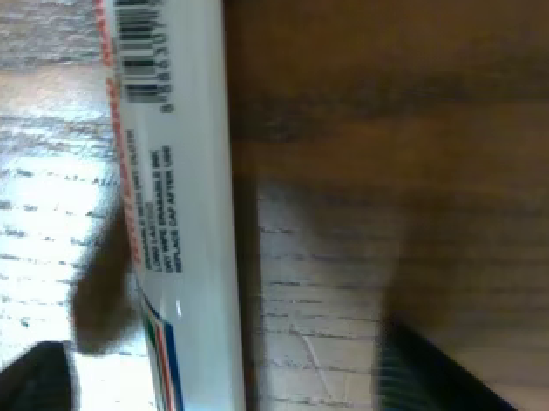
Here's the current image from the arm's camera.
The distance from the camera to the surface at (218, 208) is 7.5 cm.
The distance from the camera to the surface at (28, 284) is 9.8 cm.
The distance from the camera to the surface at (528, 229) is 8.9 cm.
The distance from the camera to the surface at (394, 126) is 8.3 cm.
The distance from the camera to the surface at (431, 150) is 8.4 cm.
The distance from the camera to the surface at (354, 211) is 8.9 cm.
